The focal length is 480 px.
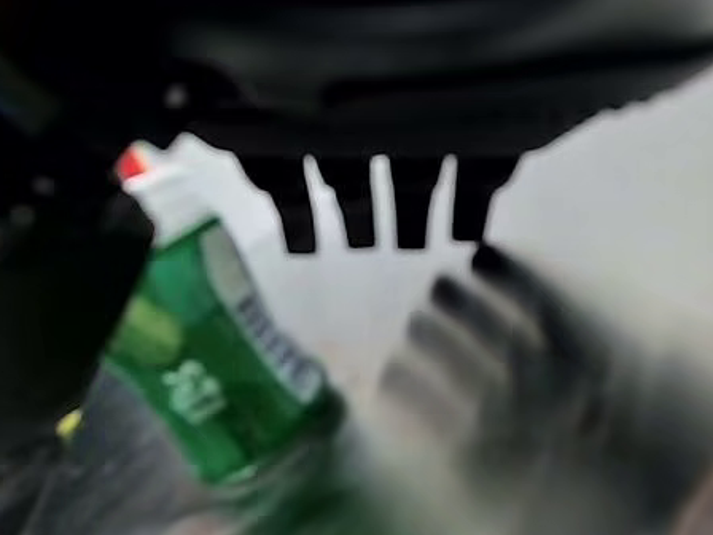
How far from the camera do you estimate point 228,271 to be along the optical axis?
0.180m

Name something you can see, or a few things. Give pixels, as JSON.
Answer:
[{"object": "green can", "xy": [206, 347]}]

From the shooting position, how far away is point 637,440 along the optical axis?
10.9 centimetres

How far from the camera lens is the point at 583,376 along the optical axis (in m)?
0.127

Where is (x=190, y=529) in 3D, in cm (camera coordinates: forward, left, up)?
(16.6, 5.4, -8.6)

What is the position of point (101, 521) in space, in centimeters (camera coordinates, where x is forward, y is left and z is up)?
(19.7, 9.6, -9.6)

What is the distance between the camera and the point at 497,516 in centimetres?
11.5

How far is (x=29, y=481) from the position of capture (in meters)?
0.122

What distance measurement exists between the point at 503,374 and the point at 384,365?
1.77 inches

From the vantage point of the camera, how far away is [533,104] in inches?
2.45

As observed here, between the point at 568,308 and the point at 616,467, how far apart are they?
1.91 inches

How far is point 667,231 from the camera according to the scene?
138 mm

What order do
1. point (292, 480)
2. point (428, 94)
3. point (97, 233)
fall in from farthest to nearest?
point (292, 480) → point (97, 233) → point (428, 94)

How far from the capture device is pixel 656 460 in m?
0.105

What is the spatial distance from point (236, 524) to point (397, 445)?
6.0 cm

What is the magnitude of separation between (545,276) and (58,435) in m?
0.139

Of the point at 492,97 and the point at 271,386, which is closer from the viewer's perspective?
the point at 492,97

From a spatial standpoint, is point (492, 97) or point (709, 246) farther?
point (709, 246)
